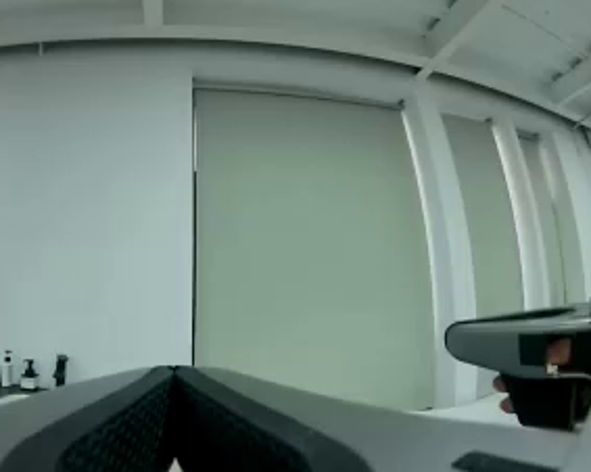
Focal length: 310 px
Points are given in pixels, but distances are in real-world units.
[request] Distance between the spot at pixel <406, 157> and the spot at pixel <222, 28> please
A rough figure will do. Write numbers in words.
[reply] one hundred thirty-six centimetres
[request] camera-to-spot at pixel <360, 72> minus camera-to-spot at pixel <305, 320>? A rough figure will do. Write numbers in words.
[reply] twenty-five centimetres
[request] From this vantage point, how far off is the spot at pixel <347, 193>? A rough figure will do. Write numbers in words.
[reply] one hundred eighty-seven centimetres
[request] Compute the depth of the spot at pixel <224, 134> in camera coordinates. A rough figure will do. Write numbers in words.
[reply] one hundred sixty-five centimetres
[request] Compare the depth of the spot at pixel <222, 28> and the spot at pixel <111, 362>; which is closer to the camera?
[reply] the spot at pixel <111, 362>
